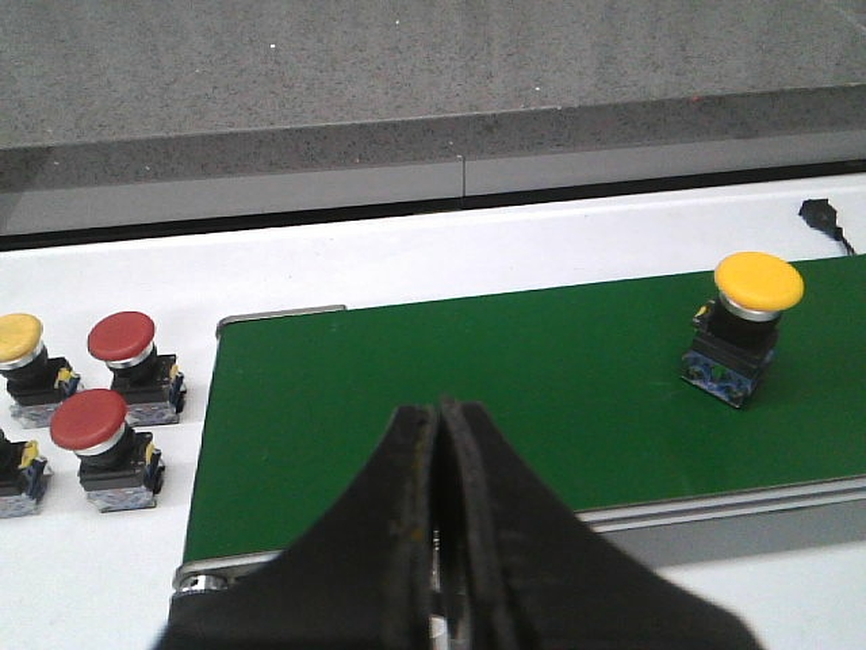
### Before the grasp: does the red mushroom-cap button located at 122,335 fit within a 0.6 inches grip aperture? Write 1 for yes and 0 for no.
0

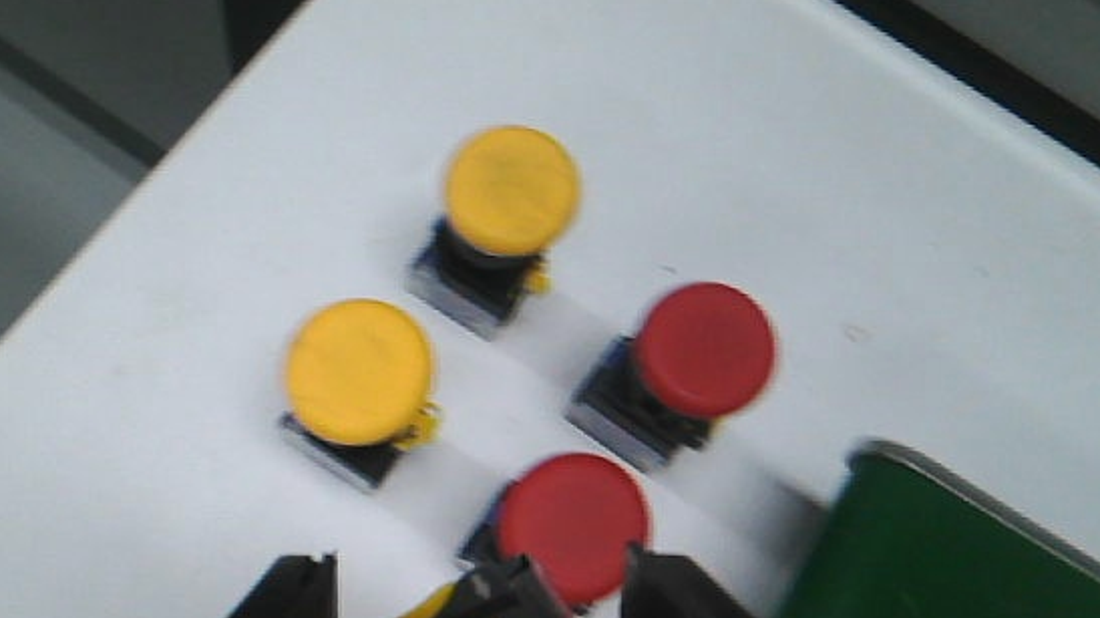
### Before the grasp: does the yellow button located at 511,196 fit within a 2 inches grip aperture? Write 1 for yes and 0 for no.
1

